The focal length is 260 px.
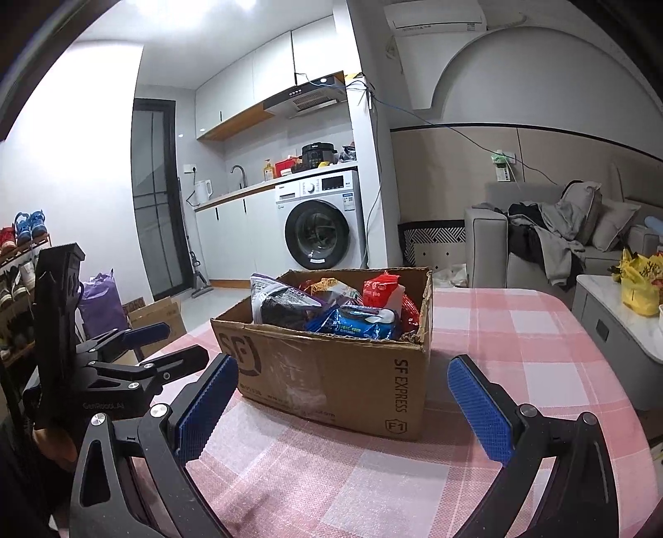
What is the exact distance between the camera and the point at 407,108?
7.310 feet

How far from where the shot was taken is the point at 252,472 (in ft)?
0.592

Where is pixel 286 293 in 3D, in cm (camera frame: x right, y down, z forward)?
(-5.5, 0.8, 24.6)

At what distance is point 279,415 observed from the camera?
0.260 metres

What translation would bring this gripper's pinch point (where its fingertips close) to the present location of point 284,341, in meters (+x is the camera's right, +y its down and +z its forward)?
(-0.052, 0.012, 0.085)

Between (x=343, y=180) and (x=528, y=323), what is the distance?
1.946m

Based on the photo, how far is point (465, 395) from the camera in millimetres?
85

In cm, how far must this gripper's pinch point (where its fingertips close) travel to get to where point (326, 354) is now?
7.5

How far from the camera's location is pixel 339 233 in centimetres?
208.1

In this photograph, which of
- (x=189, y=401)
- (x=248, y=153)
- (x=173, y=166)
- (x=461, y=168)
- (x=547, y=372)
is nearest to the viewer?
(x=189, y=401)

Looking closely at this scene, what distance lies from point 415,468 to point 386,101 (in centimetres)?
310.5

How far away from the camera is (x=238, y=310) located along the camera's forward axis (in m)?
0.303

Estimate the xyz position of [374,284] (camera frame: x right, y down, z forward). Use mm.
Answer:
(35, -2, 276)

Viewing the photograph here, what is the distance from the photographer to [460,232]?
226.7cm

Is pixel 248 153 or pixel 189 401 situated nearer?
pixel 189 401

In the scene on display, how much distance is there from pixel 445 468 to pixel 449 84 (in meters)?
3.133

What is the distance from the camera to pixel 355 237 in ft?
6.956

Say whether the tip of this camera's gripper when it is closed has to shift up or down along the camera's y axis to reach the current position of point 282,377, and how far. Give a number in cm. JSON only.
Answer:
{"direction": "down", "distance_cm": 5.5}

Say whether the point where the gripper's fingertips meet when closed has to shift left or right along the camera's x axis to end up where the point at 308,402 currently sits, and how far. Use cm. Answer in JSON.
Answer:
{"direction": "left", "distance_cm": 3.5}

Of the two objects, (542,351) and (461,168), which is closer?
(542,351)

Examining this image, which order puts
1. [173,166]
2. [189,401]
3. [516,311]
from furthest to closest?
[173,166] → [516,311] → [189,401]

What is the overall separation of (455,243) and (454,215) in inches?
11.83

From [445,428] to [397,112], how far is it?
2.964 metres

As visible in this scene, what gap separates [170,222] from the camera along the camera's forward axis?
8.565 feet

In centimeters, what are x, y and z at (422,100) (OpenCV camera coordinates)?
(87.3, -201.9, 212.8)

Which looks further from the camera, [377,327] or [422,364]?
[377,327]

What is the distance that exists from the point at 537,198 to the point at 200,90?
15.885 ft
